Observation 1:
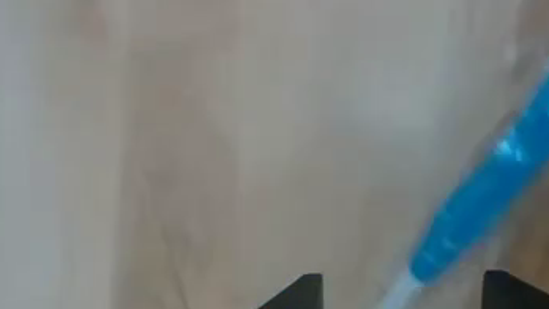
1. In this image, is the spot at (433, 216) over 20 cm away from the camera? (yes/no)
no
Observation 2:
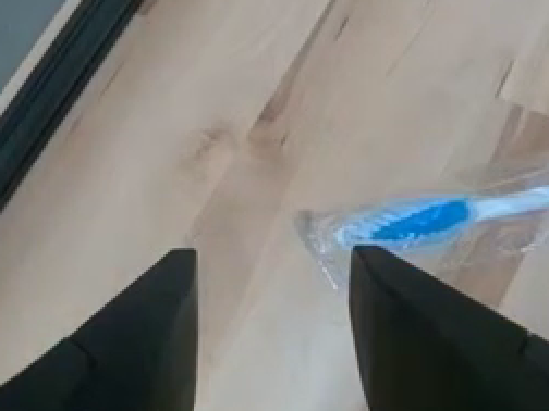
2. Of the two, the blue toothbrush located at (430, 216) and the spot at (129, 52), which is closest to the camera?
the blue toothbrush located at (430, 216)
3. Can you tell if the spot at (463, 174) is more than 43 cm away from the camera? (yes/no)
no
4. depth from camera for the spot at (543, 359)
7.3 cm
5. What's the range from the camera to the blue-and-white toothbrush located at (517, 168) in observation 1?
11.0 cm
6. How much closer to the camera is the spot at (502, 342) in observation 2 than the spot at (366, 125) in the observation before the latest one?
5.2 cm
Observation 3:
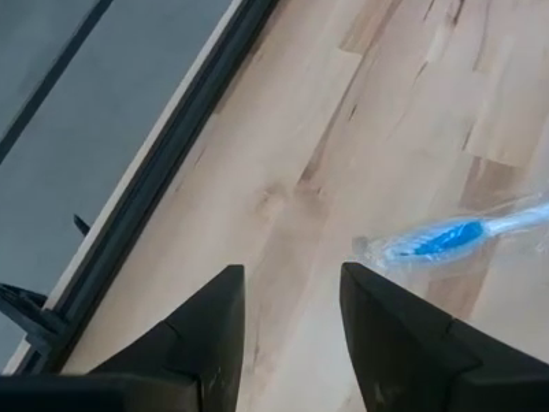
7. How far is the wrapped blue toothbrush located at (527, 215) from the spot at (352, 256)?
14.4 cm
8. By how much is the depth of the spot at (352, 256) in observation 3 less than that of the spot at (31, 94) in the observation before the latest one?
6.6 cm
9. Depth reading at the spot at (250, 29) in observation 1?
14.0 cm
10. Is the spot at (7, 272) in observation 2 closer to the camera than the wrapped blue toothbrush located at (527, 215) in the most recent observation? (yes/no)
no
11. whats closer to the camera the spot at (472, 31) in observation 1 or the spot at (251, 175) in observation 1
the spot at (472, 31) in observation 1
